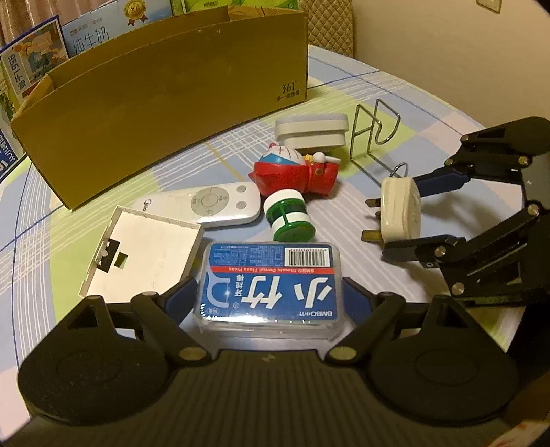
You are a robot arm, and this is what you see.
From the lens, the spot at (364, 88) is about 35.5 cm away.
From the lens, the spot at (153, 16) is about 33.4 cm away.
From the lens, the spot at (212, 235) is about 19.9 cm away.
